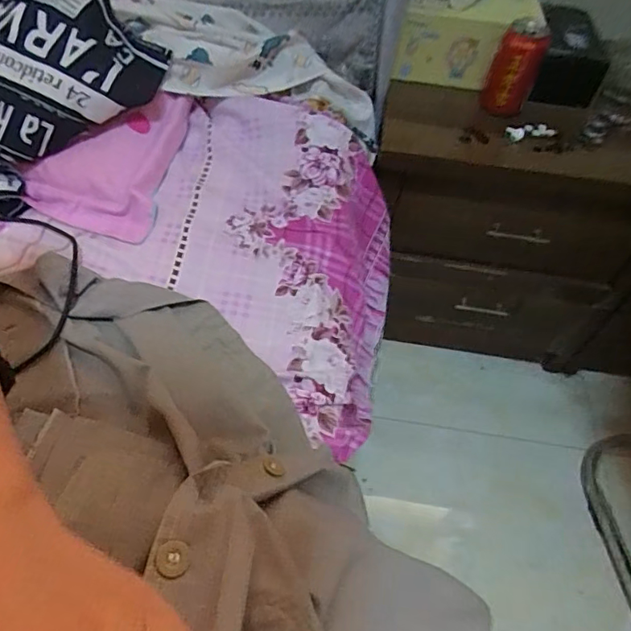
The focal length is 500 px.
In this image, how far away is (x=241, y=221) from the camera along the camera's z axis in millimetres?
575

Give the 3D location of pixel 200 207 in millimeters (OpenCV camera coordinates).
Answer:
(-136, -128, 586)

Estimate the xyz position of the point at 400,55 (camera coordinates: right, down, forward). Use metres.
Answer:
(0.127, -0.389, 0.745)

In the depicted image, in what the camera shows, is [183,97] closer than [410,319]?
Yes

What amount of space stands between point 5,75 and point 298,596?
0.61 meters

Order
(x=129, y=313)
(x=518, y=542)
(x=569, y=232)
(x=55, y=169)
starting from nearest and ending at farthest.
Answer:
(x=129, y=313), (x=55, y=169), (x=569, y=232), (x=518, y=542)

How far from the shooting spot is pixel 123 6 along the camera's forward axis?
664 mm

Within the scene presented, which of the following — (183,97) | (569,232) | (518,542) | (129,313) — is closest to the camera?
(129,313)

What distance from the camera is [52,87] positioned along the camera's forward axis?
1.781 ft

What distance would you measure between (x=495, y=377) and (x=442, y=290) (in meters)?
0.25

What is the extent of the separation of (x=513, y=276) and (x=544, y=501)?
395mm

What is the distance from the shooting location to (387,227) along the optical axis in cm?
69.1

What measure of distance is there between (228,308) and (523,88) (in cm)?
52.4

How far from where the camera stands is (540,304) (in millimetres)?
866

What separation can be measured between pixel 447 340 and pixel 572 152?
431 mm

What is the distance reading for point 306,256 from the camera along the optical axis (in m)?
0.56

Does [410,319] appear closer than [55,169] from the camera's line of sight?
No

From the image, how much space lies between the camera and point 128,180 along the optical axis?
581 millimetres

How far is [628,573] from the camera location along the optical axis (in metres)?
0.78

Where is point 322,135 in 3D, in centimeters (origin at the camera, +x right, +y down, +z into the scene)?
(0.9, -23.0, 63.6)

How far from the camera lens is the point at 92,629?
0.17 meters

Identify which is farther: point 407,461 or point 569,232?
point 407,461

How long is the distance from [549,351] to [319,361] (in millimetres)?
664
